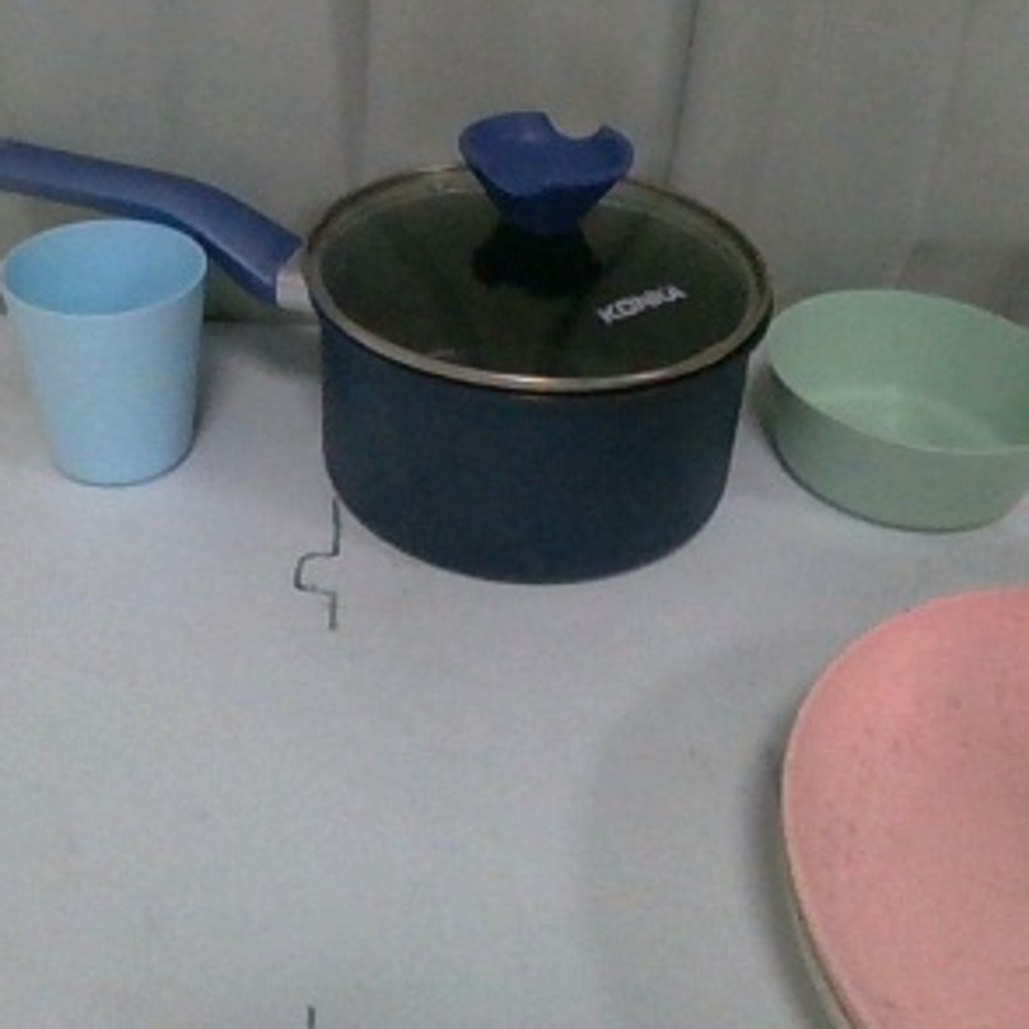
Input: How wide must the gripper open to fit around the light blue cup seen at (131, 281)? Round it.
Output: 6 cm.
